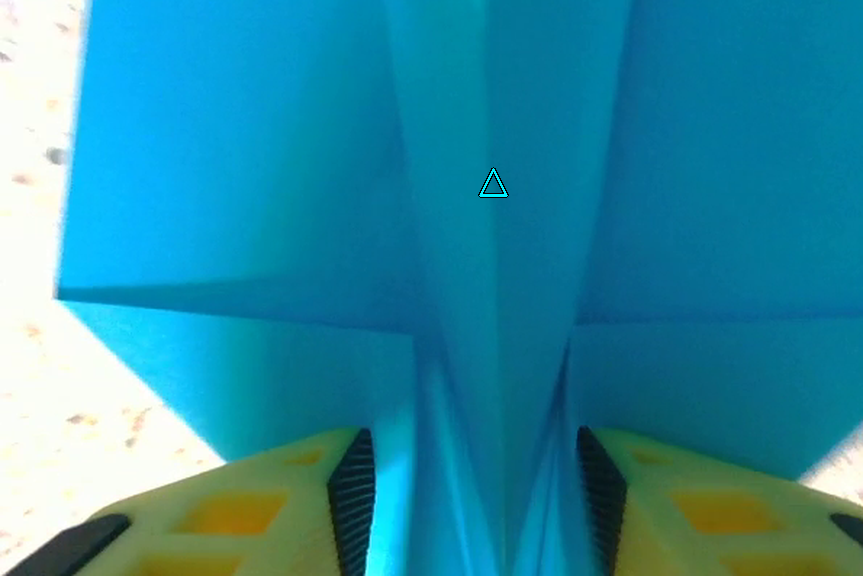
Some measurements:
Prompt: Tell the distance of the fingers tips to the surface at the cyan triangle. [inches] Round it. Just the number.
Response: 2

